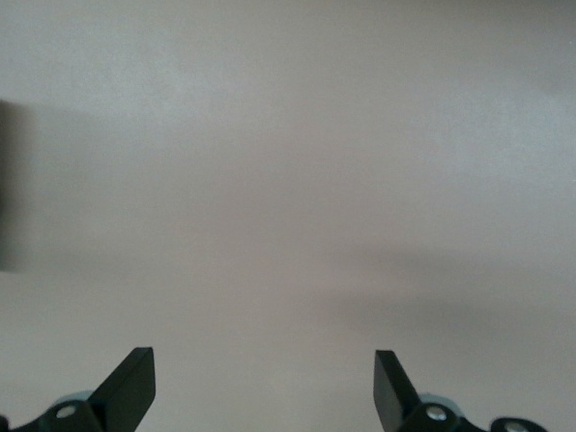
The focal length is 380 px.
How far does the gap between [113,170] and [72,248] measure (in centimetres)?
13.8

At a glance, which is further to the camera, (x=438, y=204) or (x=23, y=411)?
(x=23, y=411)

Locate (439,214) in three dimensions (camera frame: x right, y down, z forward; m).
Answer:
(0.226, -0.003, 0.554)

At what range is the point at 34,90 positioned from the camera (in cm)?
52.6

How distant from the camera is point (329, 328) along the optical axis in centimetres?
58.3

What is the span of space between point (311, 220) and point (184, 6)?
13.50 inches

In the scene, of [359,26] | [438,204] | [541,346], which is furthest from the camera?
[541,346]

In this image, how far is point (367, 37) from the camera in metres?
0.51

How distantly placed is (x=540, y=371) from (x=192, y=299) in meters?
0.57

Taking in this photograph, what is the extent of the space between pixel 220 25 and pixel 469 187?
421 millimetres

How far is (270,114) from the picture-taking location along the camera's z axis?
0.53 meters

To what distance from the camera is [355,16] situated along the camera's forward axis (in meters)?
0.51

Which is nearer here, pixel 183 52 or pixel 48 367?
pixel 183 52

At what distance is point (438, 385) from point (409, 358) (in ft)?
0.23

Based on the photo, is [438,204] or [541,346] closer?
[438,204]

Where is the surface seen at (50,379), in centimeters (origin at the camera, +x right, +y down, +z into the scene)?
(-38.3, 26.4, 59.8)

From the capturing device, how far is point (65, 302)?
0.58 meters

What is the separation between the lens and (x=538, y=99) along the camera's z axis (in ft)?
1.73

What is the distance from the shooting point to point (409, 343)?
0.59 metres

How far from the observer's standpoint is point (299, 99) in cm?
52.8

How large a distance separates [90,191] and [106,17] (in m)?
0.24

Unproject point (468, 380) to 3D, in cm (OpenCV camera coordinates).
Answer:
(29.5, 26.9, 59.8)

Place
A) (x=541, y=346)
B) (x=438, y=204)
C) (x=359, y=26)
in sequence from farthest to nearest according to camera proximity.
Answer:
(x=541, y=346)
(x=438, y=204)
(x=359, y=26)
